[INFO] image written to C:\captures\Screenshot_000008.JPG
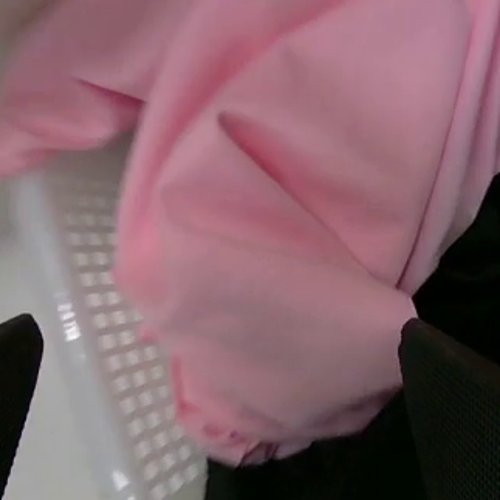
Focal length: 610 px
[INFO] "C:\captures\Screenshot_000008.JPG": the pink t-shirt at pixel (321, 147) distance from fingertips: 9.3 cm
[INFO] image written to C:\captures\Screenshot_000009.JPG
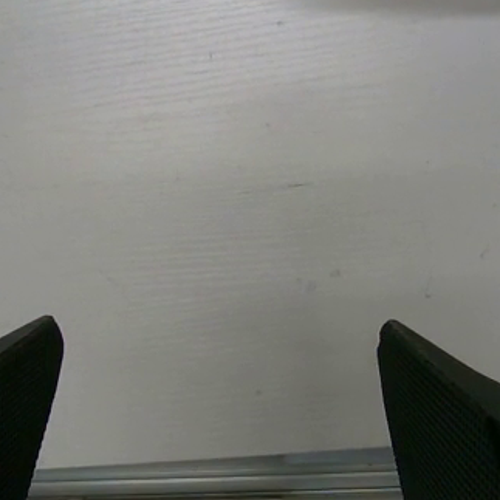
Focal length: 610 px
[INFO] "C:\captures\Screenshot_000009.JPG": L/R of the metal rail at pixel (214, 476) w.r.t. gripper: left
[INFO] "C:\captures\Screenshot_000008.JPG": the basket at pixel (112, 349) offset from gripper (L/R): left 5.3 cm
